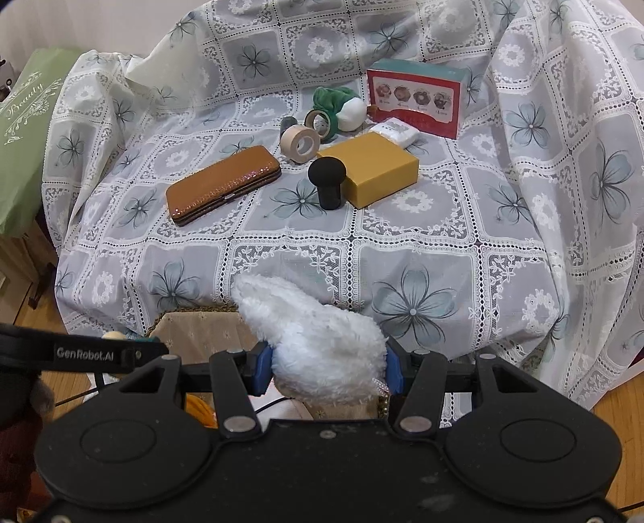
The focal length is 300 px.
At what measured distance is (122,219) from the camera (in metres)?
0.36

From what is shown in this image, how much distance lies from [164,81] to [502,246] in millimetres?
662

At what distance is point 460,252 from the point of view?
0.26m

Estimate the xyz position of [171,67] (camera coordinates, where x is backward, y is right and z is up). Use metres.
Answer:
(-0.445, -0.319, 0.395)

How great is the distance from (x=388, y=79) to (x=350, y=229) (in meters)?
0.25

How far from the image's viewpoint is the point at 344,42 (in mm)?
419

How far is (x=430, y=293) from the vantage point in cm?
25.1

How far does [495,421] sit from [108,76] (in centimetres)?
74.4

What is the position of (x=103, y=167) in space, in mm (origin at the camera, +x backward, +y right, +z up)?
(-430, -431, 184)

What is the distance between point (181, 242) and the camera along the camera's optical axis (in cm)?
31.4

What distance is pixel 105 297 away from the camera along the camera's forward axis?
0.29 meters

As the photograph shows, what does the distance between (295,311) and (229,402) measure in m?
0.07

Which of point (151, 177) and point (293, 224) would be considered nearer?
point (293, 224)

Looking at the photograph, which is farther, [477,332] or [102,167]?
[102,167]

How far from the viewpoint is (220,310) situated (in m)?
0.29

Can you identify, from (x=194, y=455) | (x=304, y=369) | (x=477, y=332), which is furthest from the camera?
(x=477, y=332)

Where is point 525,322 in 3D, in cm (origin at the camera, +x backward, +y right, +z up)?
(-22.5, 17.4, -5.1)

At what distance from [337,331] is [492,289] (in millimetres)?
189

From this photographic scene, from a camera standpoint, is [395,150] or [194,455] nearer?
[194,455]

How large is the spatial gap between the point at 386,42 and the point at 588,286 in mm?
465

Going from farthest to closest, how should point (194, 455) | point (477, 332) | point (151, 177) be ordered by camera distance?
point (151, 177), point (477, 332), point (194, 455)

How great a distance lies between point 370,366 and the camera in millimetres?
113

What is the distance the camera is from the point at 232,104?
0.53 m
